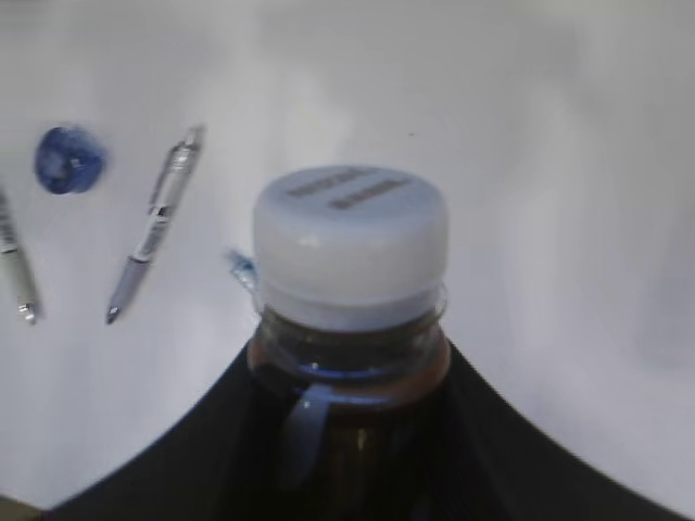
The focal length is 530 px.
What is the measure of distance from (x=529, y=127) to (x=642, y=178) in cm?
5.8

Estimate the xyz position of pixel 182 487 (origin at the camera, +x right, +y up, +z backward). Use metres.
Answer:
(-0.021, -0.031, -0.066)

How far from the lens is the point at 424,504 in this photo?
0.095m

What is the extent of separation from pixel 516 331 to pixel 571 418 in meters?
0.053

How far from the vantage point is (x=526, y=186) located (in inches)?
10.85

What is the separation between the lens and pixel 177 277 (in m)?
0.349

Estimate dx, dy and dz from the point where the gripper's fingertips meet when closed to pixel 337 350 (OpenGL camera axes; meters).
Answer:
(-0.001, 0.008, 0.037)

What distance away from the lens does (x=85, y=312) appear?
1.238ft

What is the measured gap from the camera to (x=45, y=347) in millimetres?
394

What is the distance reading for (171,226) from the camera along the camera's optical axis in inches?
13.59

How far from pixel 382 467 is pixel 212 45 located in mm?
290

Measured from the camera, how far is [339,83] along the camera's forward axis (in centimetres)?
29.8

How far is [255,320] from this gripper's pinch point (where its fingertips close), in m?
0.224

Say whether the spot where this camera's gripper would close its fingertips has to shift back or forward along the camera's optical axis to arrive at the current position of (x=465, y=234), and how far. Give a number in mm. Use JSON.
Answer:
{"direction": "forward", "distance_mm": 168}

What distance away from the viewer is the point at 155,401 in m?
0.369

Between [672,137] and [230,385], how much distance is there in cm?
24.6

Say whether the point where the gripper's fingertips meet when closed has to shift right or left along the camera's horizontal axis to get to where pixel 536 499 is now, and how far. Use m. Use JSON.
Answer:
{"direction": "right", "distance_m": 0.023}

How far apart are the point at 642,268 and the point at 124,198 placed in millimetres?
308

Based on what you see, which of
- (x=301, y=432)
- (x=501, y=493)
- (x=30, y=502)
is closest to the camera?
(x=501, y=493)

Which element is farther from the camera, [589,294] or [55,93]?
[55,93]

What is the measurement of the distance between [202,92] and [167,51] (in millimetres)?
34

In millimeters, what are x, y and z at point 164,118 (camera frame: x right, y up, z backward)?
(-116, 76, -335)

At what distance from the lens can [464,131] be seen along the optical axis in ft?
0.923

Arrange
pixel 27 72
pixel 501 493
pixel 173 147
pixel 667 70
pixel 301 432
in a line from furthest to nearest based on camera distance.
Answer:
pixel 27 72
pixel 173 147
pixel 667 70
pixel 301 432
pixel 501 493

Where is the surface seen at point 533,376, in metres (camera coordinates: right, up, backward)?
(0.099, -0.073, -0.287)

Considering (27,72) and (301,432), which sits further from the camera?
(27,72)

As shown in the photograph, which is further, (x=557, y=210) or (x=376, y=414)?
(x=557, y=210)
